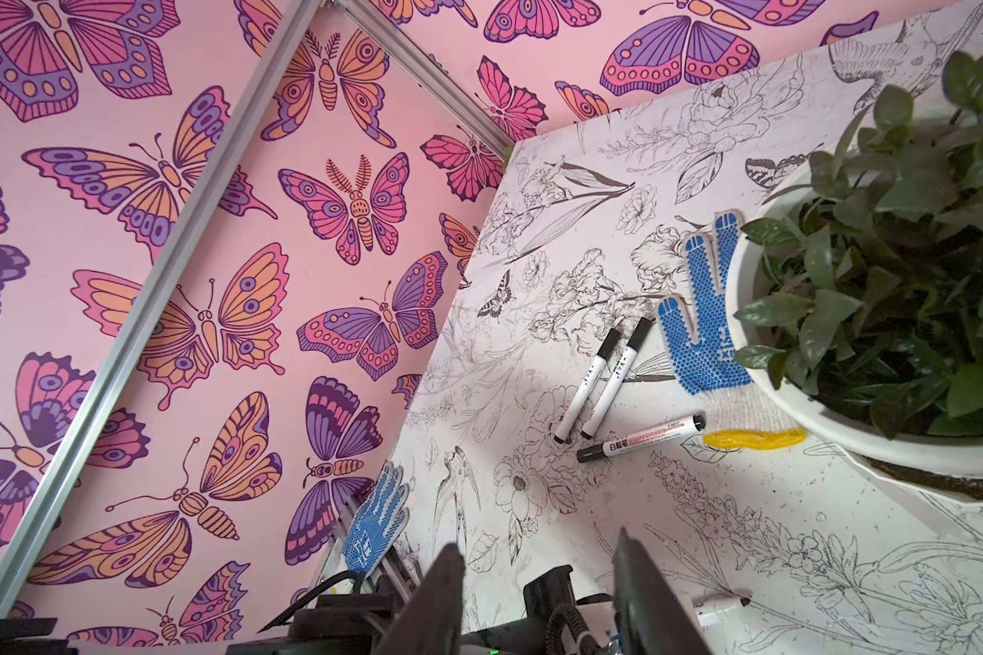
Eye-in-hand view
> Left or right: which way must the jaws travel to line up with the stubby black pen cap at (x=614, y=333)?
Pretty sure it's right.
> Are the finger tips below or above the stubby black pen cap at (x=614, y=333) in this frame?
The finger tips appear below the stubby black pen cap at (x=614, y=333) in the frame.
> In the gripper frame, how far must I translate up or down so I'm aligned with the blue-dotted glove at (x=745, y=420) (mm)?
Move 119 millimeters down.
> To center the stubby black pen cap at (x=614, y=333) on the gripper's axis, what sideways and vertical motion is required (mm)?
Move 92 millimeters right and 117 millimeters down.
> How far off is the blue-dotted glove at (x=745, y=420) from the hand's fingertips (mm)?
291 millimeters.
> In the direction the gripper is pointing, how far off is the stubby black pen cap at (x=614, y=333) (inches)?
About 13.7 inches along the axis.
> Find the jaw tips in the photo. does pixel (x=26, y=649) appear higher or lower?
In the photo, pixel (x=26, y=649) appears lower than the jaw tips.
